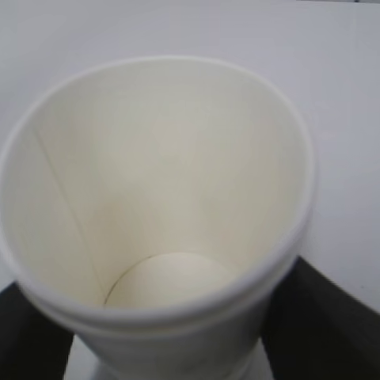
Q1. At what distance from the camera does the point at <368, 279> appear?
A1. 6.1 in

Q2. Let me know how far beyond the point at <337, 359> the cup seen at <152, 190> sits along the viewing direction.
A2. 2.4 in

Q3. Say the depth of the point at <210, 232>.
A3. 5.8 in

